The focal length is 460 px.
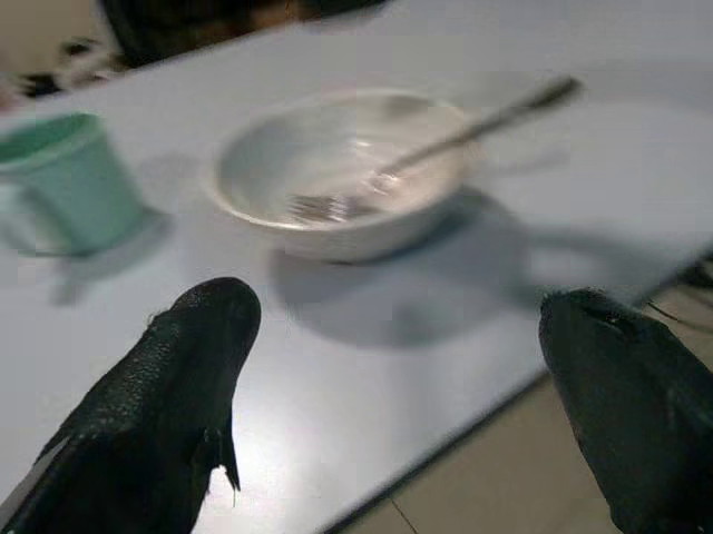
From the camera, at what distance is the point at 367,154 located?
314 mm

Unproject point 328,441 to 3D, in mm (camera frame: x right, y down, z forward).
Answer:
(-15, 77, 200)

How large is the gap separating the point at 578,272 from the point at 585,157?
114mm

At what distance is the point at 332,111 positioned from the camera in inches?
12.15

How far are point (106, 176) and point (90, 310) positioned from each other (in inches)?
3.63

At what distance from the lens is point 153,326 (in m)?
0.073

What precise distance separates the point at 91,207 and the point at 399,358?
233mm

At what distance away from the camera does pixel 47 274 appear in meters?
0.321

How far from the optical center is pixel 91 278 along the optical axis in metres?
0.311

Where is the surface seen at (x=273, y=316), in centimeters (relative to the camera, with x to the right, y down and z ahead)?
(-4.9, 2.7, 25.4)

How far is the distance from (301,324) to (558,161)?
0.212 meters

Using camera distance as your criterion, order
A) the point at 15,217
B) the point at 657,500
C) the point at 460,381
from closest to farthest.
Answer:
the point at 657,500 < the point at 460,381 < the point at 15,217

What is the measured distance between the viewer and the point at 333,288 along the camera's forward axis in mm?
262

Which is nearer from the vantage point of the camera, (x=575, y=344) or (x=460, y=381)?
(x=575, y=344)

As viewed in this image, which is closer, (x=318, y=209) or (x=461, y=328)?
(x=461, y=328)

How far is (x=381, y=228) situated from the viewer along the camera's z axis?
228 millimetres

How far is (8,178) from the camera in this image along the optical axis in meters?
0.271

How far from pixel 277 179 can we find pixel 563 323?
0.246 m

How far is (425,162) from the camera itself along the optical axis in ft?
0.952

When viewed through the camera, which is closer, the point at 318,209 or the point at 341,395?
the point at 341,395

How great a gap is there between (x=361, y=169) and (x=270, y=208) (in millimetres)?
69

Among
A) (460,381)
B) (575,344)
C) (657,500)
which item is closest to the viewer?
(657,500)

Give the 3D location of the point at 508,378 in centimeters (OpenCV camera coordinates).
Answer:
(6.8, 5.1, 20.9)
